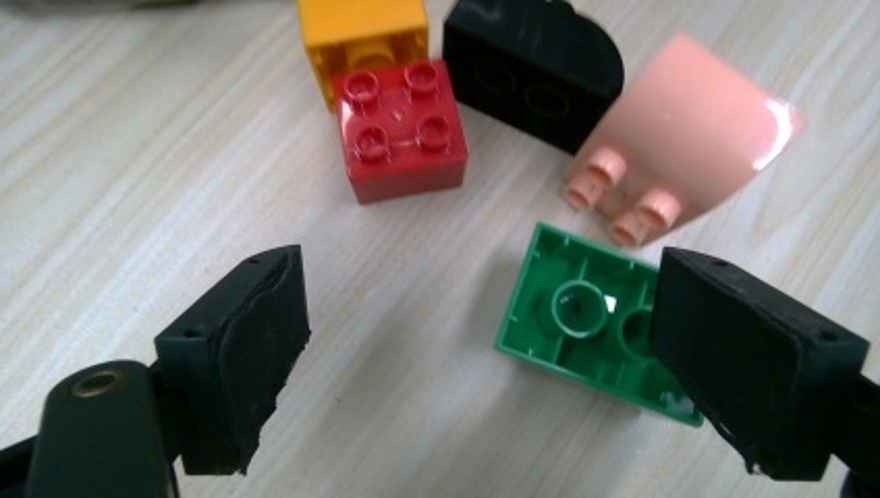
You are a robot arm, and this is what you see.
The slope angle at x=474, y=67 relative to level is 90°.
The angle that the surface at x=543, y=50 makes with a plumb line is 87°.
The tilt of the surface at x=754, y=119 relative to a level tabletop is 15°.
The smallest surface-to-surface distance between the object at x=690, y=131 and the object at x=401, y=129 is 0.03 meters.
